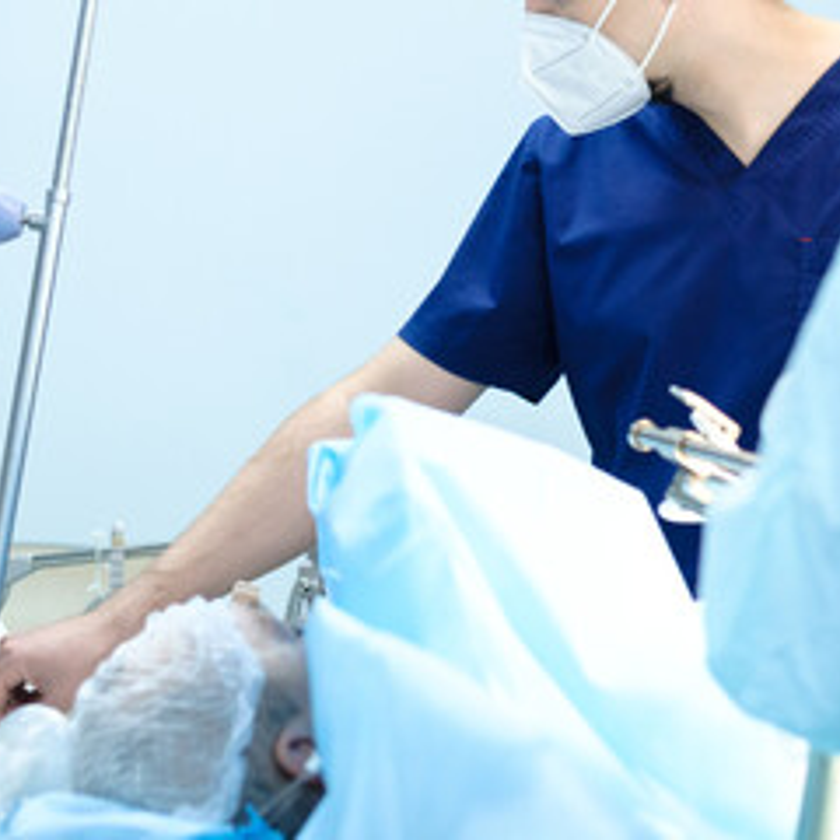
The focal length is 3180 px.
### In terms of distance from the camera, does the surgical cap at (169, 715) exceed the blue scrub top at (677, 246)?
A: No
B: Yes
A

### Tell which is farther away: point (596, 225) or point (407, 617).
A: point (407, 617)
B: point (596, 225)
B

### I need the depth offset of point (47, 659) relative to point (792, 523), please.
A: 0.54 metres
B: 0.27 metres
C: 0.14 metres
A

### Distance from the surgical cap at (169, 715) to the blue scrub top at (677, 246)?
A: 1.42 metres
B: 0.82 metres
B

